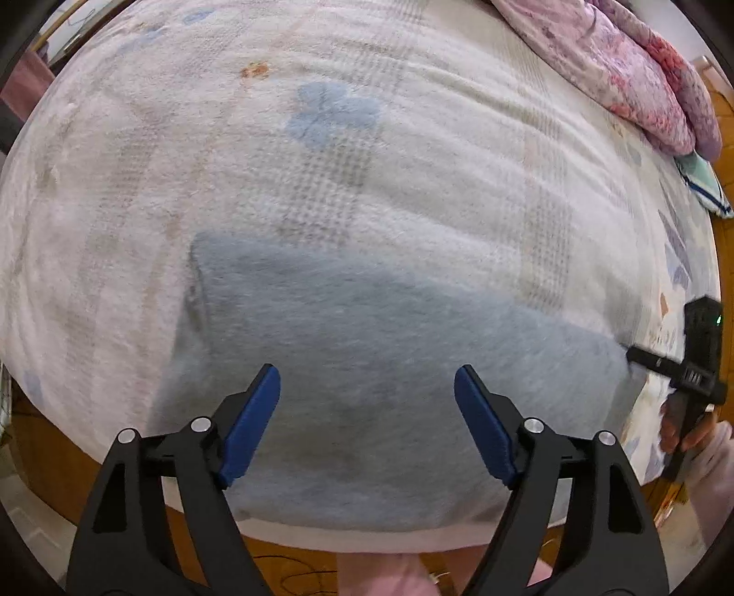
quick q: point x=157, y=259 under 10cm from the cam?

no

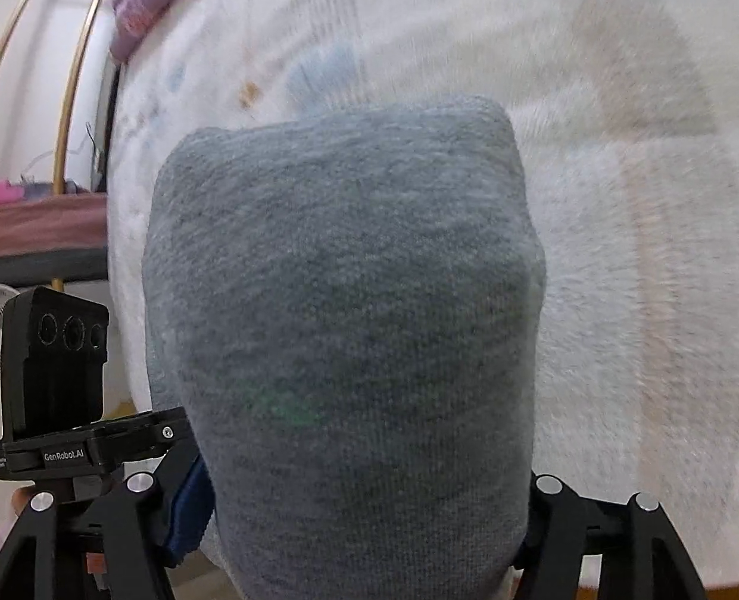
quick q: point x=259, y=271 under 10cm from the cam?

yes

